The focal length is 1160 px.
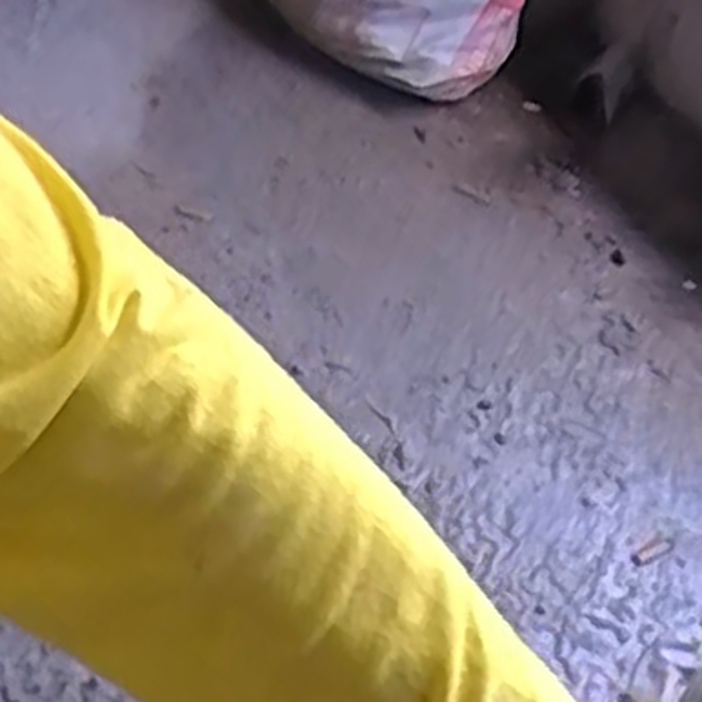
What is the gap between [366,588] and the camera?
31.7cm

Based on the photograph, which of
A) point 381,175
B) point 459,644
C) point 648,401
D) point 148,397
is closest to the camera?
point 148,397

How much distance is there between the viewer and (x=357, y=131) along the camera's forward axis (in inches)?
46.86

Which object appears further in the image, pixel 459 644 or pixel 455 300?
pixel 455 300

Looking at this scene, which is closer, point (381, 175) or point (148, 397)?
point (148, 397)

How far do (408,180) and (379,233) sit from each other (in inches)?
4.06

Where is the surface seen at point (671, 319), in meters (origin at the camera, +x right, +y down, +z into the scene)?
(0.299, -0.030, 1.092)

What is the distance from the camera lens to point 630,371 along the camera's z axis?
3.371 feet

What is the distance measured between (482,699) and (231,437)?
104mm

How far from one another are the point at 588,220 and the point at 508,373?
241 millimetres

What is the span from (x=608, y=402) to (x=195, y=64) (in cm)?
58.8

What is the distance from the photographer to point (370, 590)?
0.317 metres

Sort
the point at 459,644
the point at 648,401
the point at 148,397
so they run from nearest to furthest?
the point at 148,397 < the point at 459,644 < the point at 648,401

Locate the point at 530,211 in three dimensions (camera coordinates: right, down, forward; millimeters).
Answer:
(179, -140, 1157)

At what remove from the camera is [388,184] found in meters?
1.123

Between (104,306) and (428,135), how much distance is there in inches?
37.95

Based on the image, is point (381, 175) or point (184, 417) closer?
point (184, 417)

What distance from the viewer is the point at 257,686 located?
331mm

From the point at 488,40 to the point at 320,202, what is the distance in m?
0.283

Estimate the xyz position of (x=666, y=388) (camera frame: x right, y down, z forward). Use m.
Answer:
(0.273, 0.031, 1.016)

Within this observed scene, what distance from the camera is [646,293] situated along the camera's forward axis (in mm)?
1119

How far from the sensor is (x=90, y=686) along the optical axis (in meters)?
0.753

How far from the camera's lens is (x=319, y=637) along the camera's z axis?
0.316 m
